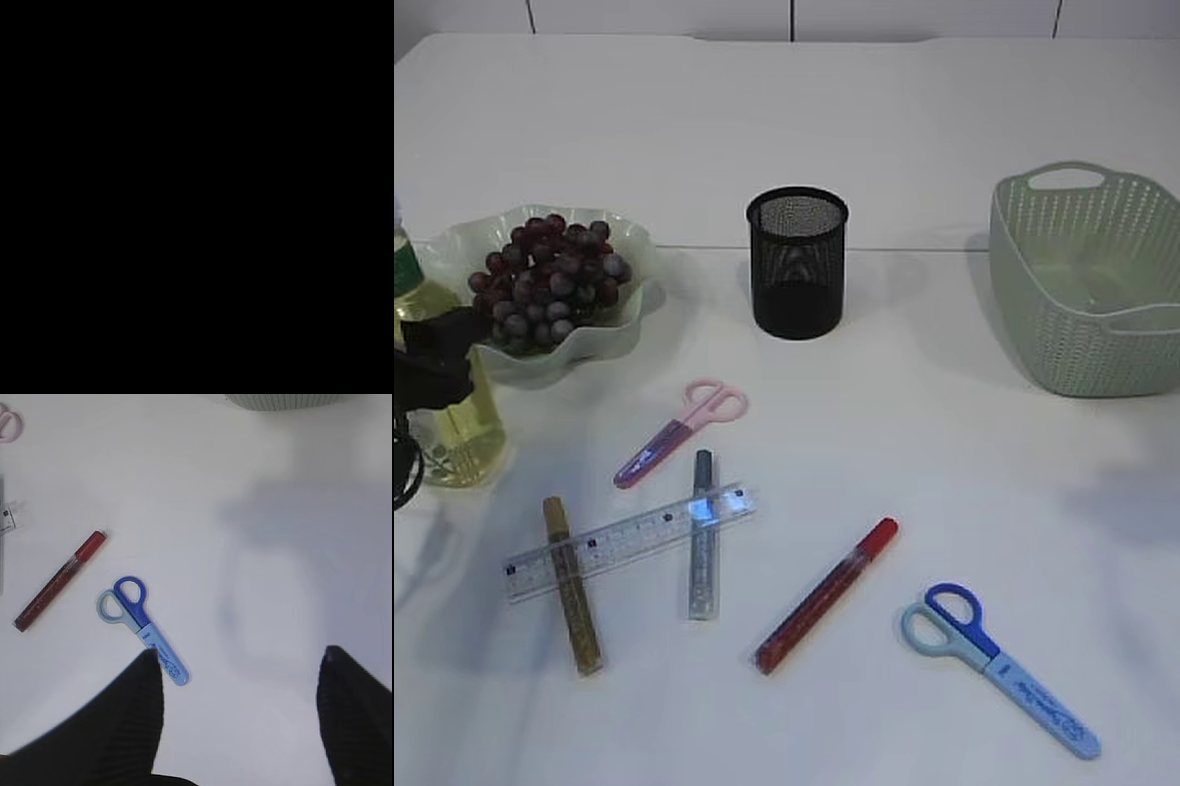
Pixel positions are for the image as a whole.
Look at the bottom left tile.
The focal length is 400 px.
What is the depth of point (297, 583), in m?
0.383
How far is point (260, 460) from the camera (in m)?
0.398
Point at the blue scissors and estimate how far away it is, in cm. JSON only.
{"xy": [138, 627], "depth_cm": 39.7}
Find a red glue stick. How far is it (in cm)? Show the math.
Location: (58, 580)
Endpoints: (17, 628), (103, 532)
Span in the image = sqrt((103 - 17)**2 + (628 - 532)**2) = 129 px
Real span ~ 13.3 cm
Depth = focal length * real span / span in the image = 400 * 13.3 / 129 = 41.2 cm
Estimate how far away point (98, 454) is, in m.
0.426
